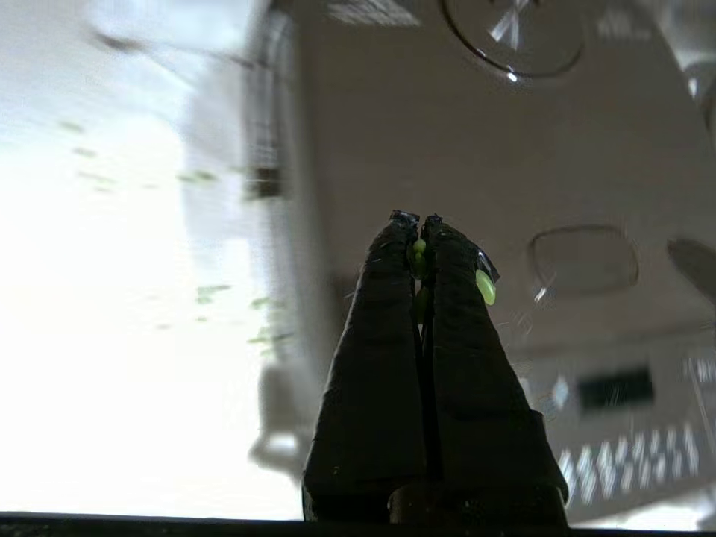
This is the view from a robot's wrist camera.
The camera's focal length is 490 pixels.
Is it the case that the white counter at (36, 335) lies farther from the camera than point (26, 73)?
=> No.
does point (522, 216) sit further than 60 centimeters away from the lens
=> No.
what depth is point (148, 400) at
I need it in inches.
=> Roughly 14.3 inches from the viewpoint.
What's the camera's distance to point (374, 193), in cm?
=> Estimated at 25.8 centimeters.
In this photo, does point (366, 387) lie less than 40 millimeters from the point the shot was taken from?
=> No.
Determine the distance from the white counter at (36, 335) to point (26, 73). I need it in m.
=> They're about 0.257 meters apart.
